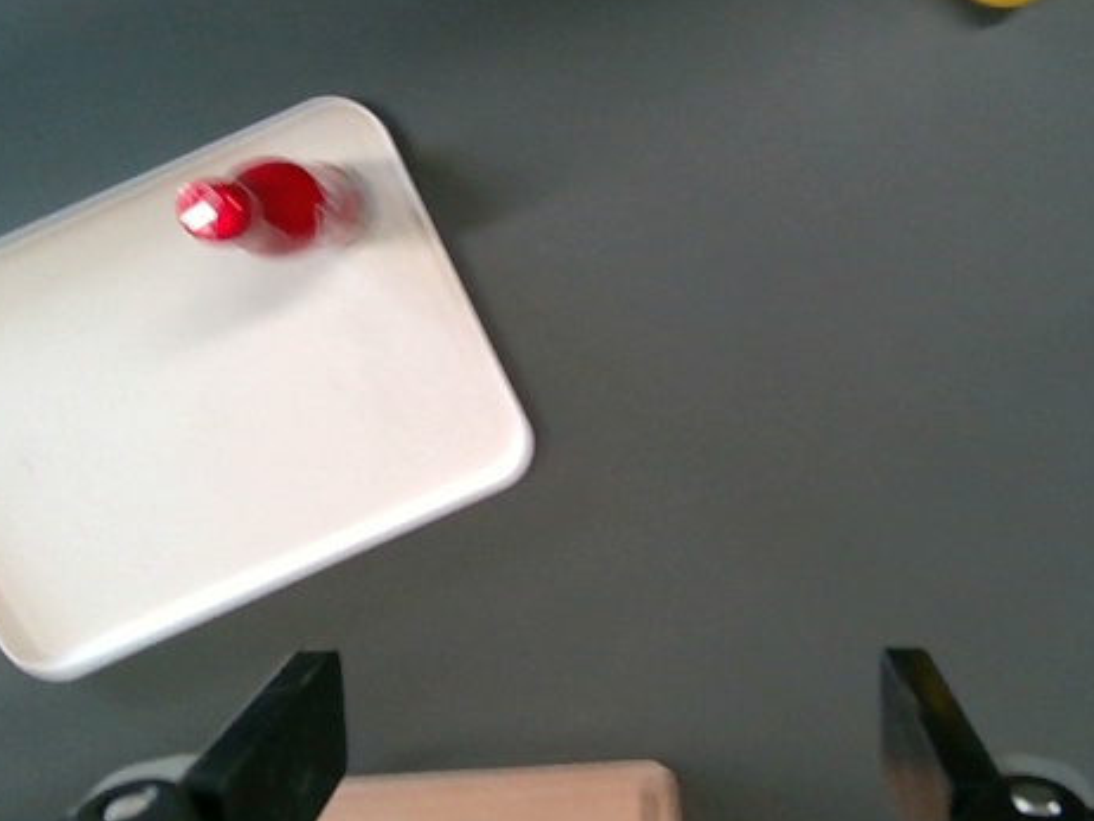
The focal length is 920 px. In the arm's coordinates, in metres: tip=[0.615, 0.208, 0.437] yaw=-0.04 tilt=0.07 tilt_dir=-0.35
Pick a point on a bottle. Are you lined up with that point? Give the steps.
Bottle: at (271, 209)
Spot straight below the gripper: (599, 334)
Error right in the picture ~ -0.153 m
Error up in the picture ~ 0.082 m
Picture right, in the arm's axes = (cos(yaw), sin(yaw)) = (cos(-0.04), sin(-0.04)) = (0.999, -0.040)
Picture up, in the arm's axes = (-sin(yaw), cos(yaw)) = (0.040, 0.999)
Move = error right * picture right + error up * picture up = -0.153 * (0.999, -0.040) + 0.082 * (0.040, 0.999) = (-0.150, 0.088) m
Goal = tip + move = (0.615, 0.208) + (-0.150, 0.088) = (0.465, 0.296) m
Length of the move = sqrt((-0.150)**2 + 0.088**2) = 0.174 m
Lined up (within 0.02 m)? 0.174 >= 0.02, so no
